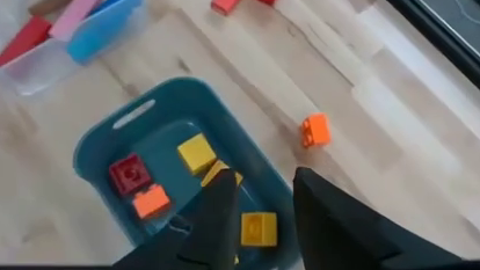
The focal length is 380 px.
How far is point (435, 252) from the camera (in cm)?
6.1
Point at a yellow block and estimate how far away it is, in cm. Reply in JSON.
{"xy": [257, 223], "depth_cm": 38.2}
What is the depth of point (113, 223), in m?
0.40
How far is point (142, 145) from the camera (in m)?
0.41
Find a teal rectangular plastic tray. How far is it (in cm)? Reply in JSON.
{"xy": [177, 110], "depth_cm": 41.1}
